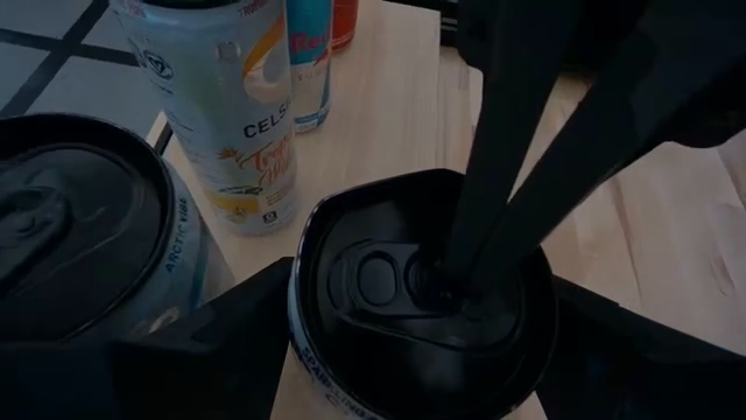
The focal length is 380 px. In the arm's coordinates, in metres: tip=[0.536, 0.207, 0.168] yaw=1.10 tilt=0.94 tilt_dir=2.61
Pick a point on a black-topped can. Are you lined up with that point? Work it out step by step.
Black-topped can: at (112, 263)
Where the gripper would land, going straight down: (410, 279)
Gap right in the picture: about -0.063 m
Gap up in the picture: about -0.014 m (measured parallel to the ground, though from here the point appears above the landing spot)
Picture right, in the arm's axes = (cos(yaw), sin(yaw)) = (cos(1.10), sin(1.10)) = (0.454, 0.891)
Picture up, in the arm's axes = (-sin(yaw), cos(yaw)) = (-0.891, 0.454)
Move = gap right * picture right + gap up * picture up = -0.063 * (0.454, 0.891) + (-0.014) * (-0.891, 0.454) = (-0.016, -0.062) m
Goal = tip + move = (0.536, 0.207) + (-0.016, -0.062) = (0.520, 0.145) m
Length of the move = sqrt((-0.016)^2 + (-0.062)^2) = 0.064 m
Lined up (within 0.02 m)? 0.064 >= 0.02, so no
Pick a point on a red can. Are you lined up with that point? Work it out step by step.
Red can: at (345, 22)
Where the gripper would land, going straight down: (410, 279)
Gap right in the picture: about -0.031 m
Gap up in the picture: about 0.259 m
Picture right, in the arm's axes = (cos(yaw), sin(yaw)) = (cos(1.10), sin(1.10)) = (0.454, 0.891)
Picture up, in the arm's axes = (-sin(yaw), cos(yaw)) = (-0.891, 0.454)
Move = gap right * picture right + gap up * picture up = -0.031 * (0.454, 0.891) + 0.259 * (-0.891, 0.454) = (-0.245, 0.090) m
Goal = tip + move = (0.536, 0.207) + (-0.245, 0.090) = (0.291, 0.297) m
Length of the move = sqrt((-0.245)^2 + 0.090^2) = 0.261 m
Lined up (within 0.02 m)? 0.261 >= 0.02, so no
